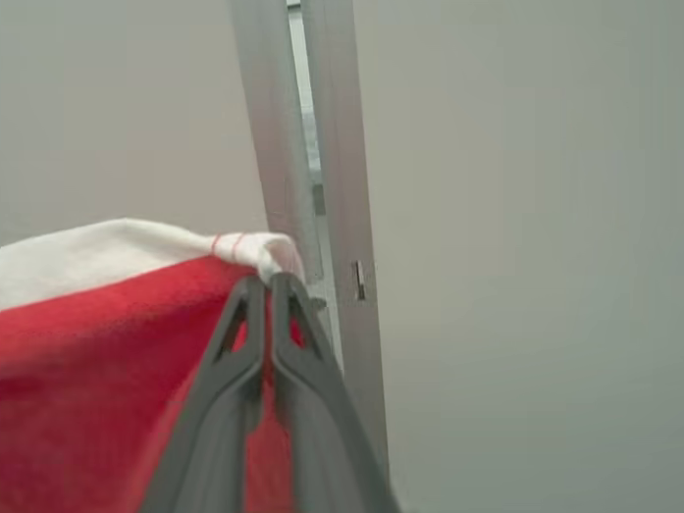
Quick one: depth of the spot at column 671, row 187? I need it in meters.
About 0.354 m.
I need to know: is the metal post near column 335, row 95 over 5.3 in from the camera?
Yes.
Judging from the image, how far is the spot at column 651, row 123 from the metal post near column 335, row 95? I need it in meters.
About 0.200 m.
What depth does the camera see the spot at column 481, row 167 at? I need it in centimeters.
About 35.2 cm.
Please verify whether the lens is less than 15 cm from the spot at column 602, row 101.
No.
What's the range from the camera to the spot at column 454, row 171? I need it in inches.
About 13.9 in.
